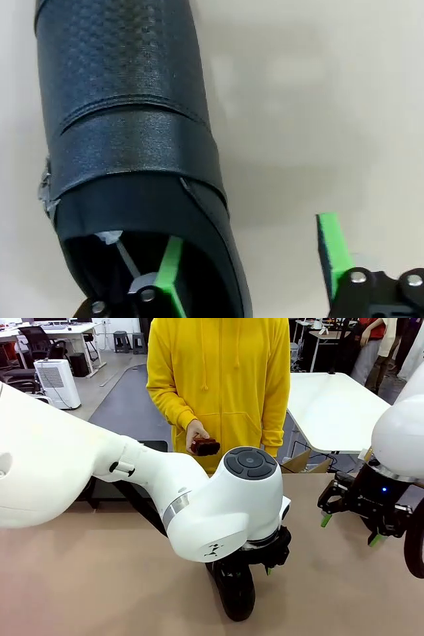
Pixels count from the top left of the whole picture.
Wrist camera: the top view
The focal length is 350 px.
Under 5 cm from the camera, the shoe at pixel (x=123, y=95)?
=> no
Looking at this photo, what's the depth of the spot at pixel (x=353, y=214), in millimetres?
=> It's roughly 216 mm from the lens.
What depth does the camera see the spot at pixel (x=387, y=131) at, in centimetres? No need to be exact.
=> About 20 cm from the camera.
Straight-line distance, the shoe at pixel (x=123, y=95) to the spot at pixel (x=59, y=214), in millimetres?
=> That's roughly 47 mm.
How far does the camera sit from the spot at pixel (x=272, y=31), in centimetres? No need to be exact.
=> 18 cm from the camera.
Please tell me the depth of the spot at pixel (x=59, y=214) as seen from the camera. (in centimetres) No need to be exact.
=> 11 cm.
